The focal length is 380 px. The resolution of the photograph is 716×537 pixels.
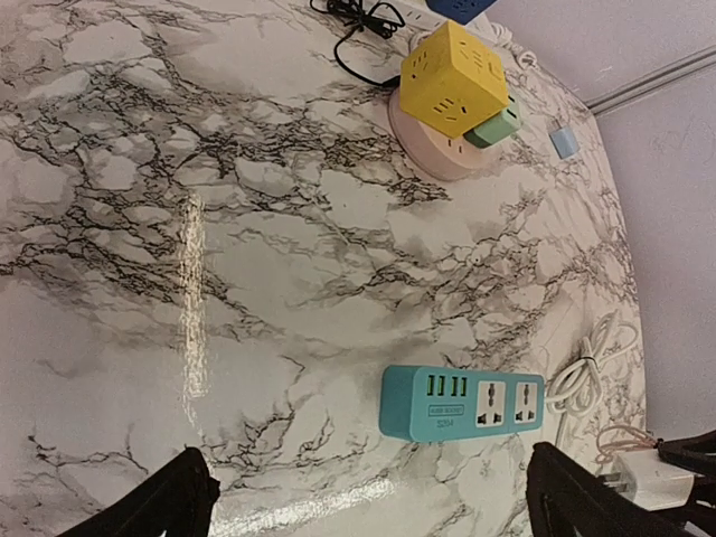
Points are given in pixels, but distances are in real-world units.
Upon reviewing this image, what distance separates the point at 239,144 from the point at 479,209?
0.22 m

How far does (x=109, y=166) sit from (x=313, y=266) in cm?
13.7

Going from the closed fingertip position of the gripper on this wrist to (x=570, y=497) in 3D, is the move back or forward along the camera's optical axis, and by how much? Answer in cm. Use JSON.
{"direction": "back", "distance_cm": 2.5}

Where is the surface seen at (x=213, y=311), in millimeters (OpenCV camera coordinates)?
(-82, 19, 191)

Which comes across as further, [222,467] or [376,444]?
[376,444]

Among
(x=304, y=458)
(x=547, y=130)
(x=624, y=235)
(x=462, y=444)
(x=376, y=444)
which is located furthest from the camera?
(x=624, y=235)

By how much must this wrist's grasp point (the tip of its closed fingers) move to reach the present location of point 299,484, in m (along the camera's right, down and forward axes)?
(-0.040, 0.069, 0.104)

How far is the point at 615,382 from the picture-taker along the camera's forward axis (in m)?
0.48

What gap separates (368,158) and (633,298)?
613mm

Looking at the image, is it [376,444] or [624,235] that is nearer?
[376,444]

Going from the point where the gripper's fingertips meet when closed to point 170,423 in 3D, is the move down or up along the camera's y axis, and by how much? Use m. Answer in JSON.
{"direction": "down", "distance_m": 0.022}

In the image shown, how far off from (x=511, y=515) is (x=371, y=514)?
17.4cm

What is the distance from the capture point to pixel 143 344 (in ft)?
0.55

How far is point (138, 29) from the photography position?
18.5cm

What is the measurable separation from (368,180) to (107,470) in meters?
0.25

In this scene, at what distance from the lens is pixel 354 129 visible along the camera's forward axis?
10.70 inches

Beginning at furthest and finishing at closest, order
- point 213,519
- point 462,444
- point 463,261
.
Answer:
1. point 463,261
2. point 462,444
3. point 213,519

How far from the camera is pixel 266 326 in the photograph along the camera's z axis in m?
0.21

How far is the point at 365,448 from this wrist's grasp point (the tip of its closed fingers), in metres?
0.15

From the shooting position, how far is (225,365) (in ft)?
0.62

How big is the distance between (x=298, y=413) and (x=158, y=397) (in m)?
0.08

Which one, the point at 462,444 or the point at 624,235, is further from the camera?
the point at 624,235

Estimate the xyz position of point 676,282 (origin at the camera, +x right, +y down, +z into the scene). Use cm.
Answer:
(61.7, 1.3, 57.5)

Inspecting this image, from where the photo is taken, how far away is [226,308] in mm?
196

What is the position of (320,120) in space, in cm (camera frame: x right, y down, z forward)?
(-3.2, -11.2, 25.6)

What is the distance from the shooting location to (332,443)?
0.21 meters

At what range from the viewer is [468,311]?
304 mm
